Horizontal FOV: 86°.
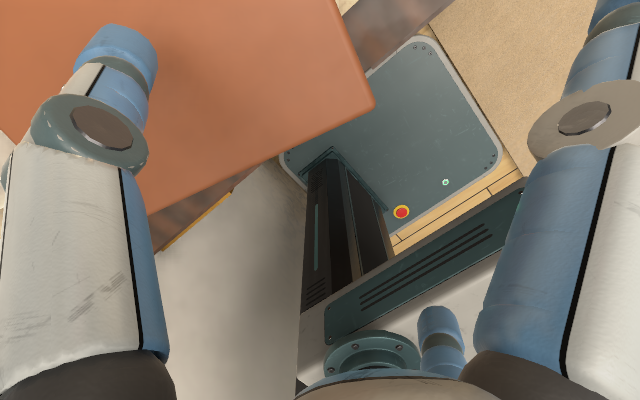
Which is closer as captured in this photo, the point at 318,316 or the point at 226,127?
the point at 226,127

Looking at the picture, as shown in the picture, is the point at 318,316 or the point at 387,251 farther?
the point at 387,251

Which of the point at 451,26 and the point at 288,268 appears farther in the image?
the point at 451,26

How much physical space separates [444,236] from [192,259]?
473 millimetres

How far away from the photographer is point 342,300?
1.182 ft

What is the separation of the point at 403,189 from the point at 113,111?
97.5 centimetres

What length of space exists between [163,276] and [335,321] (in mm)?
344

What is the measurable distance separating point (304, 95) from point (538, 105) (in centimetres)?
122.1

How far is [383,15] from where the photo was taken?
23.6 cm

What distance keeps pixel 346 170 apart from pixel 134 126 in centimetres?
87.0

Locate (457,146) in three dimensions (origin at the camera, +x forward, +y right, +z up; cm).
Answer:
(94.5, 37.6, 14.6)

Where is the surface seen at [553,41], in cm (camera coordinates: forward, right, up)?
(102.8, 69.5, 47.2)

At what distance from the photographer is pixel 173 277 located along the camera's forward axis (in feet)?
1.88

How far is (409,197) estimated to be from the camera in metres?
1.02

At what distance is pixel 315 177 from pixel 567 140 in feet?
2.71

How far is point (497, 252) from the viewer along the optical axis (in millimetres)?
273

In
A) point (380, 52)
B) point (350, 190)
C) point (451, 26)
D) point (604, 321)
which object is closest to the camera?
point (604, 321)

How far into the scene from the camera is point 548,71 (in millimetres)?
1070

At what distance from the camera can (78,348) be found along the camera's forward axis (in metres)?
0.04

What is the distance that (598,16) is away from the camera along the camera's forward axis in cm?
8.7

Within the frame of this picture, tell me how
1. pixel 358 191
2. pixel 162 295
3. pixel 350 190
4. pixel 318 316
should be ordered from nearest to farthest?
1. pixel 318 316
2. pixel 162 295
3. pixel 350 190
4. pixel 358 191

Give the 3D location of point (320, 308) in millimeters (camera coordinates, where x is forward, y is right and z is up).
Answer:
(379, 1, -119)

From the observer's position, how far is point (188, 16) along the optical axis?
15.1cm
